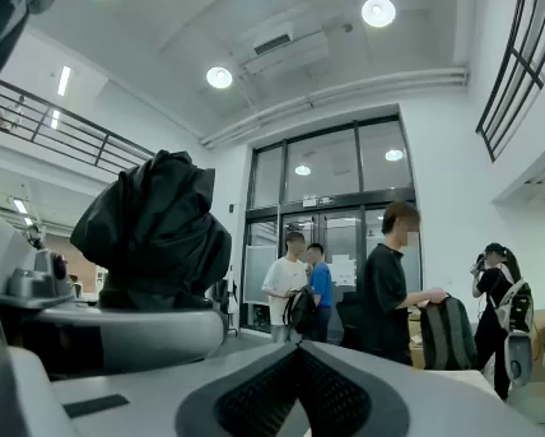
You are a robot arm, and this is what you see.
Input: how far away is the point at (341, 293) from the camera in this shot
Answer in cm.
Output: 290.9 cm.
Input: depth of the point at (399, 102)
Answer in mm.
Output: About 3009 mm from the camera.
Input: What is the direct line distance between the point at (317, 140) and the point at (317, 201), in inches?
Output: They're about 60.4 in apart.
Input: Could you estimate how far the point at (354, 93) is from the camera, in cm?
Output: Roughly 328.1 cm.
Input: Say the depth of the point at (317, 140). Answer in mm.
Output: I'd say 4114 mm.
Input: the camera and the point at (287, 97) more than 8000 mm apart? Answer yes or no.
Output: No.
